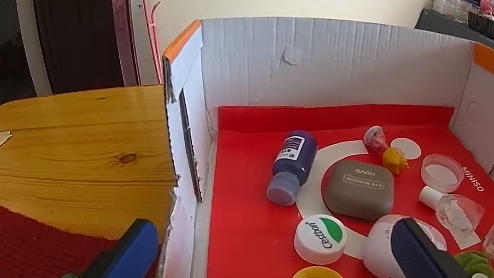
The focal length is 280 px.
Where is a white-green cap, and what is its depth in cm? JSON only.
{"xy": [320, 239], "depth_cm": 15.4}
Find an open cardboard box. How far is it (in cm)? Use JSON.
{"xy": [319, 56], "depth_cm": 23.8}
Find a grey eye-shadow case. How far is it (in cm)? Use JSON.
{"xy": [358, 191], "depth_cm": 18.2}
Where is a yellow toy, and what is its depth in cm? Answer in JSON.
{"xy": [394, 161], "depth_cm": 21.6}
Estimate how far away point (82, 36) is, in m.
0.812
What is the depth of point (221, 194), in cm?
20.0
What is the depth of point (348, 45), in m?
0.235
